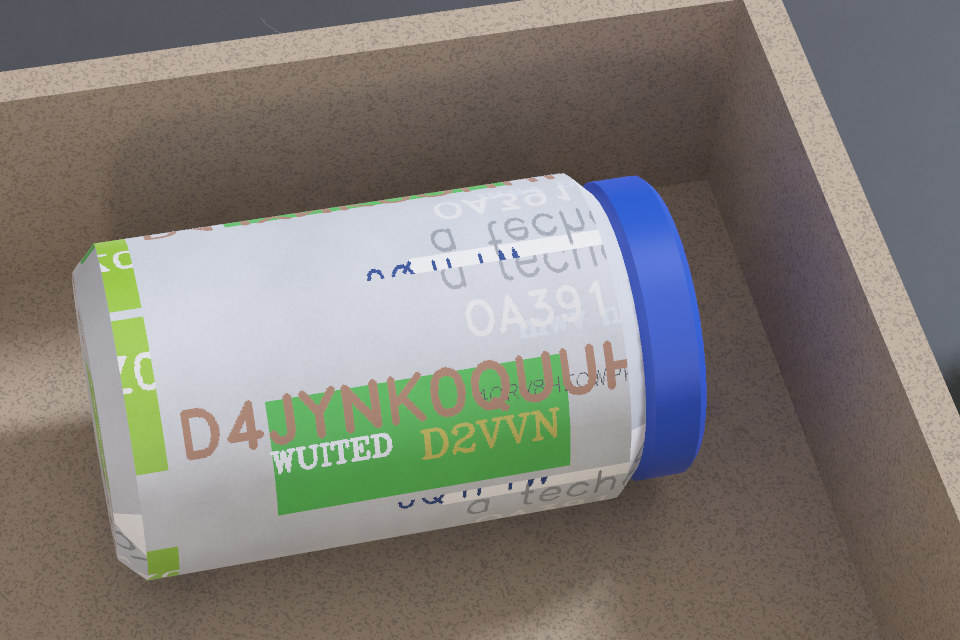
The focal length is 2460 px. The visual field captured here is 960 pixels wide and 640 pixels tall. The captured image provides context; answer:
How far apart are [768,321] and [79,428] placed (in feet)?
0.601

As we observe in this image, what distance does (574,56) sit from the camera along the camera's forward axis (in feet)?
2.083

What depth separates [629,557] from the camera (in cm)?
61.4

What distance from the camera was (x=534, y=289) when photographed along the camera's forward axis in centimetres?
56.3

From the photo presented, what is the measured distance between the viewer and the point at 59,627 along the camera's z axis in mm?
594

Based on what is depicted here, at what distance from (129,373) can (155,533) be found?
0.125 feet

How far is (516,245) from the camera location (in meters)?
0.569

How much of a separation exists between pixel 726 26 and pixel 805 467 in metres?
0.116

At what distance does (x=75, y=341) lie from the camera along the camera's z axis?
645 millimetres

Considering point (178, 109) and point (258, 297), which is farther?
point (178, 109)

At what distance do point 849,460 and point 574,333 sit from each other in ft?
0.290

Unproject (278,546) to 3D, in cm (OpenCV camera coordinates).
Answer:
(-4.7, 5.3, 57.3)

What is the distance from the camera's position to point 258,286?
1.829 feet

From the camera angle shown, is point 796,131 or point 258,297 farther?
point 796,131

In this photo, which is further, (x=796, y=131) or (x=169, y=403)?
(x=796, y=131)

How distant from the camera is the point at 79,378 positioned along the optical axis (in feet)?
2.093

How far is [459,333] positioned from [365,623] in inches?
3.35

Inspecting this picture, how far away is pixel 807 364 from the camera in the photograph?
2.059 feet

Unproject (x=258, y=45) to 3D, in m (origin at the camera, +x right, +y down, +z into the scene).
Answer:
(-0.055, -0.069, 0.614)

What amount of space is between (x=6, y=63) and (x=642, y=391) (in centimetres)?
23.7

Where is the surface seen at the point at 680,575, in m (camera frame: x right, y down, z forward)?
(0.050, 0.064, 0.612)
